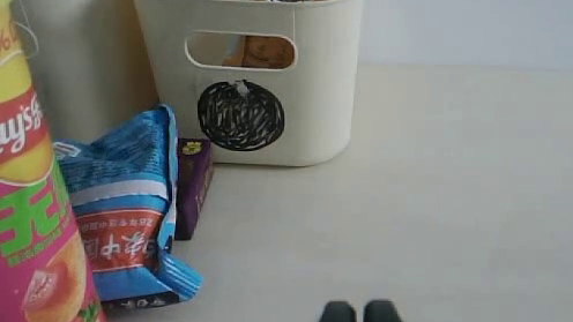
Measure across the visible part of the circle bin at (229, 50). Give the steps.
True span ~ 15.3 cm
Edges: (149, 50), (357, 50)
Apparent span = 357 - 149 = 208 px
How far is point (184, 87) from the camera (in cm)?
42.9
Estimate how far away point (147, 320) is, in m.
0.34
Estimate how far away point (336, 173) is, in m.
0.47
